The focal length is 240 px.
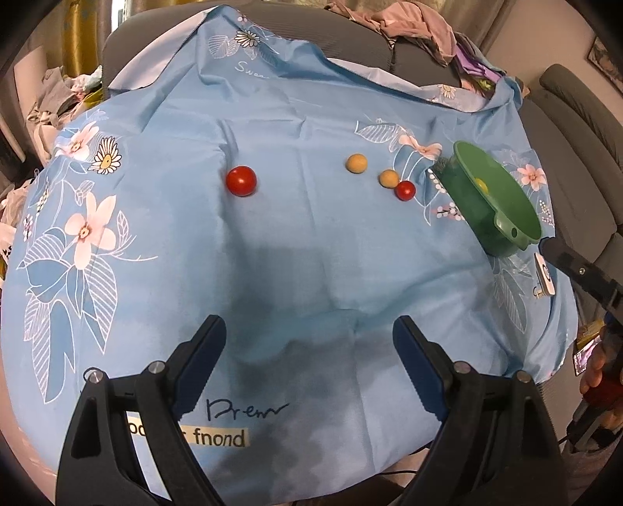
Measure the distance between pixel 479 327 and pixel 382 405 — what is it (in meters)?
0.151

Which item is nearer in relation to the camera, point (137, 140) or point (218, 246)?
point (218, 246)

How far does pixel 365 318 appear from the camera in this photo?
0.188m

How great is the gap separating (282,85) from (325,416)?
529 mm

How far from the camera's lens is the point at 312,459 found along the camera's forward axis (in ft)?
0.399

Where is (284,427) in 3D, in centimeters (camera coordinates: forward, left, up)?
(12.5, 1.8, -11.3)

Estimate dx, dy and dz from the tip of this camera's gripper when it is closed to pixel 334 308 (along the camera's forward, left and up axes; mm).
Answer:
(67, -19, -11)

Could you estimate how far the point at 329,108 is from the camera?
1.219 ft

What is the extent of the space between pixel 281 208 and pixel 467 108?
0.695m

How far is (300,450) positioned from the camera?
12.2 centimetres

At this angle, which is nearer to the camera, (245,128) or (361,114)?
(245,128)

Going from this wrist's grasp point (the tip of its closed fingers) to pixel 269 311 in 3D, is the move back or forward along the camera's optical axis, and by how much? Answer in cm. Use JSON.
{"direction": "forward", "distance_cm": 5.0}

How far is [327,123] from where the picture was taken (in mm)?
303

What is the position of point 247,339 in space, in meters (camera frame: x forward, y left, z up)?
(0.162, 0.047, -0.062)

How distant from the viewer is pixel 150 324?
0.484ft

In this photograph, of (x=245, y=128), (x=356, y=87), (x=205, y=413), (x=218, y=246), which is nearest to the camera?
(x=205, y=413)

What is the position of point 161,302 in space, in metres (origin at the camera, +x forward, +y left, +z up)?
(0.159, 0.119, -0.038)

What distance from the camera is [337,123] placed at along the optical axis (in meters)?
0.309

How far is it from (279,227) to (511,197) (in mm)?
425

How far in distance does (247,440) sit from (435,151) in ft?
1.456

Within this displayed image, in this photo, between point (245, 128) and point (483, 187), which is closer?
point (245, 128)

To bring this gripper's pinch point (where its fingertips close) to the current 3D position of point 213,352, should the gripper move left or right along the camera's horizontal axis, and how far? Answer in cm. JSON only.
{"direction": "left", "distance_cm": 4.3}

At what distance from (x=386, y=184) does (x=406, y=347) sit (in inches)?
9.55

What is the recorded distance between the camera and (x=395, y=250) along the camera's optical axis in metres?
0.247

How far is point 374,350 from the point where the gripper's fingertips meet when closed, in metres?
0.062

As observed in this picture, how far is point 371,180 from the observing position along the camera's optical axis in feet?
0.978

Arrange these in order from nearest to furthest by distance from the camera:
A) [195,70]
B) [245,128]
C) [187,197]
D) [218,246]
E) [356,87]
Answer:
[218,246] → [187,197] → [245,128] → [195,70] → [356,87]
